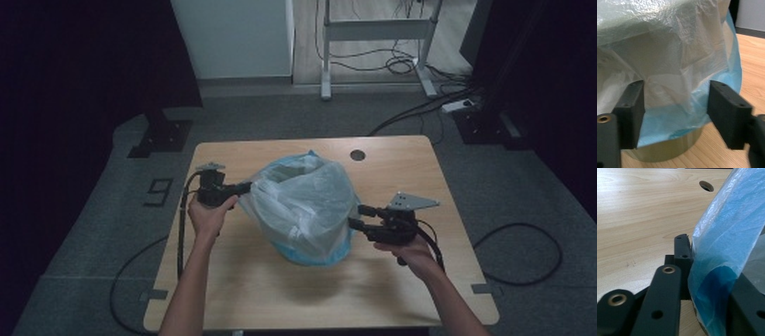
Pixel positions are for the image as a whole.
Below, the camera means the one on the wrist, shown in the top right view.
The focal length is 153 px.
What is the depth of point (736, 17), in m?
1.710
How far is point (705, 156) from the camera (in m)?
0.206
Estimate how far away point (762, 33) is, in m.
1.596
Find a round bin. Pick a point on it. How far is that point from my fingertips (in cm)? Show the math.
Where the fingertips would meet: at (675, 92), depth ≈ 11.2 cm
Round bin: at (669, 149), depth ≈ 19.7 cm
Ahead = object depth − fingertip depth = 19.7 − 11.2 = 8.5 cm
Right of the fingertips ≈ -0.1 cm
Down from the fingertips ≈ 7.9 cm
Total distance = √(ahead² + right² + down²) = √(8.5² + (-0.1)² + 7.9²) = 11.6 cm
